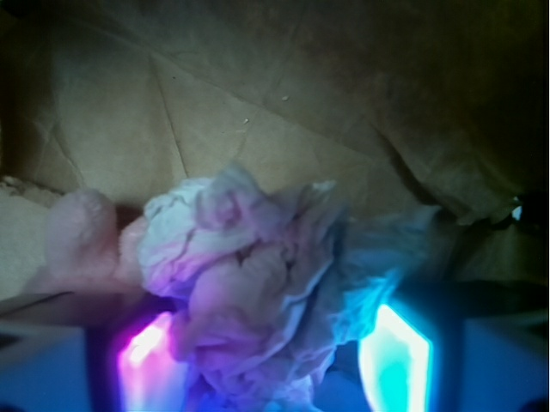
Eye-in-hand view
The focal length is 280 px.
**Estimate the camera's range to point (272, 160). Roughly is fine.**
0.09 metres

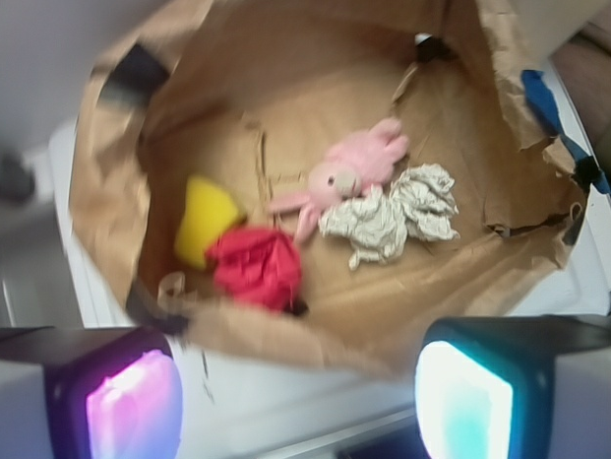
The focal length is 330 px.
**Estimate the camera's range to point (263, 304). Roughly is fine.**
0.19 metres

